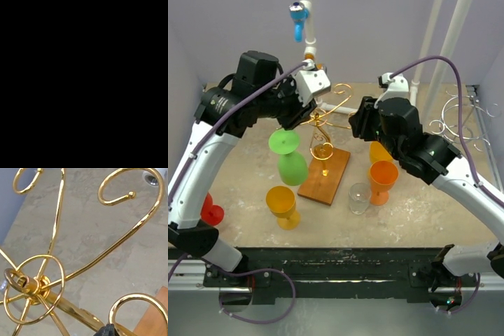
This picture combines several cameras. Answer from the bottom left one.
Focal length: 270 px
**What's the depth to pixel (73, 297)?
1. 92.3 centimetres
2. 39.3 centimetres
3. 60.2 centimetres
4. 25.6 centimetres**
3

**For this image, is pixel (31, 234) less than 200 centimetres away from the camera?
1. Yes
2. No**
1

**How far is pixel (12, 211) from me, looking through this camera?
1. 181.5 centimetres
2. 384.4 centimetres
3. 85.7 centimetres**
3

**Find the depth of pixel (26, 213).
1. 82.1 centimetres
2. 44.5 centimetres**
1

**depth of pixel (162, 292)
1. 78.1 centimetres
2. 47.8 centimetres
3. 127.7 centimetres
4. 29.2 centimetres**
2

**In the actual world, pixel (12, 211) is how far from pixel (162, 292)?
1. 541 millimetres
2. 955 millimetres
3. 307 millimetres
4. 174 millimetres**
1

